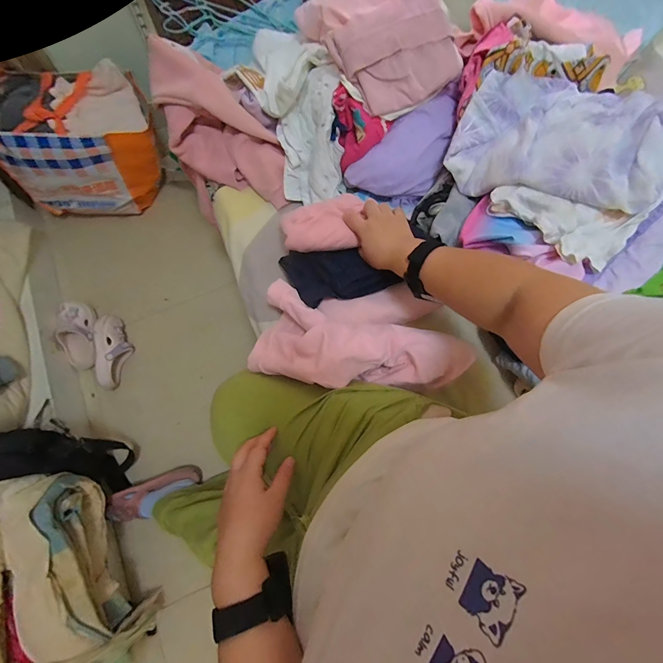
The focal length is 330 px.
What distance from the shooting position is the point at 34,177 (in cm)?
95.3

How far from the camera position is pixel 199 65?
64.6cm

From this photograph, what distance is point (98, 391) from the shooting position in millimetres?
1052

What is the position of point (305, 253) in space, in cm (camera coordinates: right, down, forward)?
(-4.5, -13.3, 56.9)

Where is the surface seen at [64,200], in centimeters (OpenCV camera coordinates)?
(-84.2, -41.5, 105.0)

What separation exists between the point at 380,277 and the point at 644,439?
0.420 m

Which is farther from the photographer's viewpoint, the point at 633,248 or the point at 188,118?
the point at 188,118

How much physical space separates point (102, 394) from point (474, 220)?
3.759ft

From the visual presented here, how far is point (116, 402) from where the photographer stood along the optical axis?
104.9 centimetres

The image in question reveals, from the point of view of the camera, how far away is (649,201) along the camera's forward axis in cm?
40.7

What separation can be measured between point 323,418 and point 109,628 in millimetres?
719

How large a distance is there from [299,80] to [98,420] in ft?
3.463

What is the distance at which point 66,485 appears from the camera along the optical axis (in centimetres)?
69.1

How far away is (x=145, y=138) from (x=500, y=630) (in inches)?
50.03

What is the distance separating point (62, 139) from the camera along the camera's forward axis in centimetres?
90.2

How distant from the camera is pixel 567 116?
0.492 m

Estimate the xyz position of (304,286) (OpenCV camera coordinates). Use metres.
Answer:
(-0.046, -0.076, 0.567)

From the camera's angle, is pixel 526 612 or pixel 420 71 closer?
pixel 526 612

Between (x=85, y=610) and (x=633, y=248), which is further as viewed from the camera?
(x=85, y=610)

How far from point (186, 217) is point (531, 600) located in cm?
138.8

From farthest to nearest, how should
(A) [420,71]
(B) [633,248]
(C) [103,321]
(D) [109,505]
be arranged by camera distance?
(C) [103,321], (D) [109,505], (A) [420,71], (B) [633,248]

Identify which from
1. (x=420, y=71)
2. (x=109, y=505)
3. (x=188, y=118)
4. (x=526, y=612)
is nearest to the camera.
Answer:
(x=526, y=612)

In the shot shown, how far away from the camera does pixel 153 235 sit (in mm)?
1235
